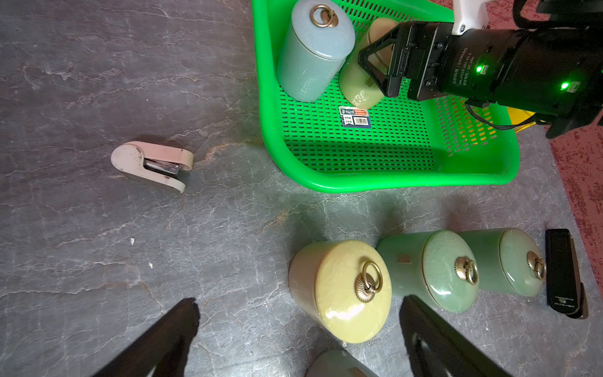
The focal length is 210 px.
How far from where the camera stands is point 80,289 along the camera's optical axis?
0.191 m

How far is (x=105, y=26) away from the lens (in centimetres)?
25.1

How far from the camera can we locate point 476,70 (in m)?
0.195

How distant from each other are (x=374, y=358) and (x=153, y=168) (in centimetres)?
33.2

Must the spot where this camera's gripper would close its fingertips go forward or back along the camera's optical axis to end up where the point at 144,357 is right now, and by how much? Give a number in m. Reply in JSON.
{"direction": "back", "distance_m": 0.032}

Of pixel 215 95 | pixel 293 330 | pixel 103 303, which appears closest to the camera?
pixel 103 303

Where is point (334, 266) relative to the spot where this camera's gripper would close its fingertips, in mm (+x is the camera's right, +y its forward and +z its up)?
(30, 85, -13)

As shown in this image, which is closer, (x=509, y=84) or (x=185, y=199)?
(x=509, y=84)

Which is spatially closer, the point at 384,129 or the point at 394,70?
the point at 394,70

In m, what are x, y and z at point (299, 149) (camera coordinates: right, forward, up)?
(0.001, 0.295, 0.049)

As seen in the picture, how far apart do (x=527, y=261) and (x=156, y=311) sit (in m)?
0.427

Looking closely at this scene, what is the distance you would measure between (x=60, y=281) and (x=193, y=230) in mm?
111

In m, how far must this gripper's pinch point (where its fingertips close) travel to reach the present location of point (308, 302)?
0.109

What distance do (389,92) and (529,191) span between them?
0.478m

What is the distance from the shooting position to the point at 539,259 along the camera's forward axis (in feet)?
0.857

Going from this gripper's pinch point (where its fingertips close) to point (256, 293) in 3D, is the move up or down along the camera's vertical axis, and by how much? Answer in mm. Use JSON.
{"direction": "down", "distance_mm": 62}

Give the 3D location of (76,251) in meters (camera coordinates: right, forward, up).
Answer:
(-0.207, 0.196, -0.056)

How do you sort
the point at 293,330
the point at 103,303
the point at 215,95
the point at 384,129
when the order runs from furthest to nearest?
the point at 384,129 → the point at 215,95 → the point at 293,330 → the point at 103,303

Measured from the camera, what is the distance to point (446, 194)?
377 millimetres

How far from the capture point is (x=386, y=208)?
32.6 cm

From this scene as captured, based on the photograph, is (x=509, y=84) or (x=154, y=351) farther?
(x=509, y=84)

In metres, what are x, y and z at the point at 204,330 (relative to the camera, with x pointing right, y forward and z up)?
(-0.095, 0.215, -0.136)

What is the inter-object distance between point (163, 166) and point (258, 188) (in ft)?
0.336

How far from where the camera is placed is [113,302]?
0.197m

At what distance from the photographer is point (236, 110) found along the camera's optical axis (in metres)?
0.282

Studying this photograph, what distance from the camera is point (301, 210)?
11.00 inches

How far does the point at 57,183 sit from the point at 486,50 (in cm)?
41.5
